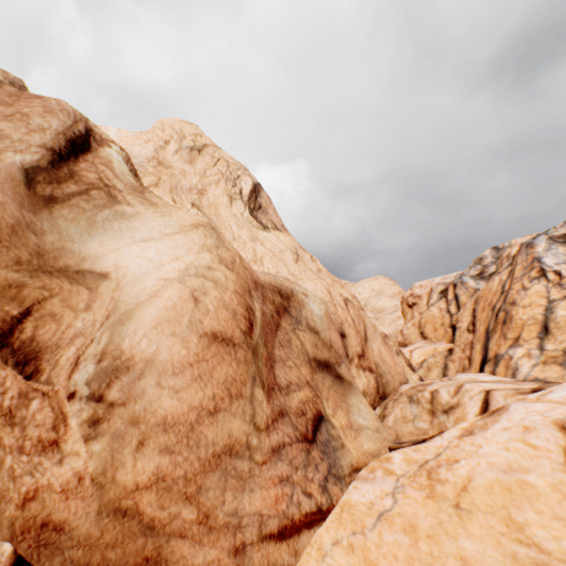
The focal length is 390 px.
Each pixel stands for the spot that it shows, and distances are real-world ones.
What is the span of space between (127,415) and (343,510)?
4596mm

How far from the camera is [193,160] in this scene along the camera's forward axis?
55.1ft

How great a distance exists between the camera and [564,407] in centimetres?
749

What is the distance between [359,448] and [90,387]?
235 inches

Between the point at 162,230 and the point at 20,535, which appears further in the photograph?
the point at 162,230

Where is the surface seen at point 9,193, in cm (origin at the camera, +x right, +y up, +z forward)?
(-510, 167, 689)

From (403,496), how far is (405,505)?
8.5 inches

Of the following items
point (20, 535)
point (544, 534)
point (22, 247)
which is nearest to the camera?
point (20, 535)

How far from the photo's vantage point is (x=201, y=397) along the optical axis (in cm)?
668

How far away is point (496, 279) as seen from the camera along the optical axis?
27453mm

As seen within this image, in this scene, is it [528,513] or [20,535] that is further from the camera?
[528,513]

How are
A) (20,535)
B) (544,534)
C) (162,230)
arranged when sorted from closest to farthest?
1. (20,535)
2. (544,534)
3. (162,230)

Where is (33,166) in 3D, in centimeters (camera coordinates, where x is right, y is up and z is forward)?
(-493, 230, 734)

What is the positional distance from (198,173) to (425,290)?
35230 mm

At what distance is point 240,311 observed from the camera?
776 centimetres

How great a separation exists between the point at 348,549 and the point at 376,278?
188 ft

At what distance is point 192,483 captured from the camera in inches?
252

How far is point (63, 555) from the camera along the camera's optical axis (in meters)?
5.62

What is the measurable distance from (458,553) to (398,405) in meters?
5.46

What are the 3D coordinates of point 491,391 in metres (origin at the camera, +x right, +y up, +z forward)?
(4.59, -2.39, 9.18)

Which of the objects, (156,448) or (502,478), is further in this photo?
(502,478)

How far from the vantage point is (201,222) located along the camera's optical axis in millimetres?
8643

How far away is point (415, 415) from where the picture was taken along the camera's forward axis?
10816 mm
